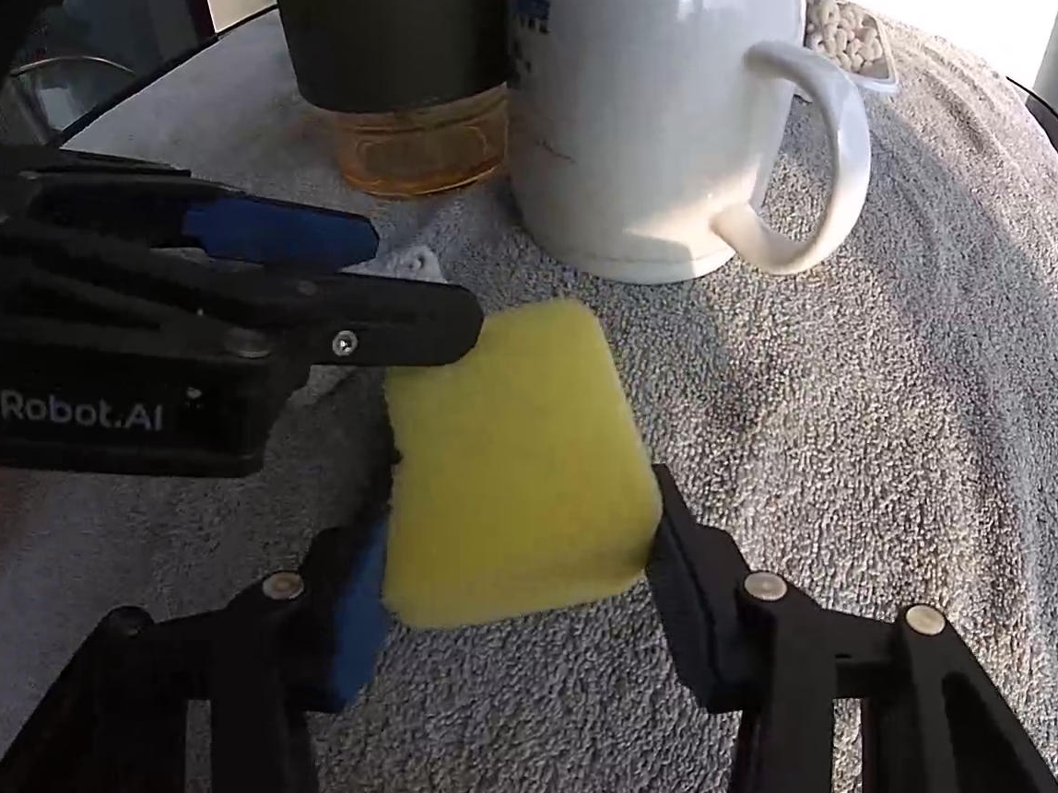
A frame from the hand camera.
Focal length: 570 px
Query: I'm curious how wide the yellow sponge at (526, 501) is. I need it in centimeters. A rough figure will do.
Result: I'd put it at 5 cm.
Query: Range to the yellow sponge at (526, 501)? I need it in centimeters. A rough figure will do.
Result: Around 10 cm.
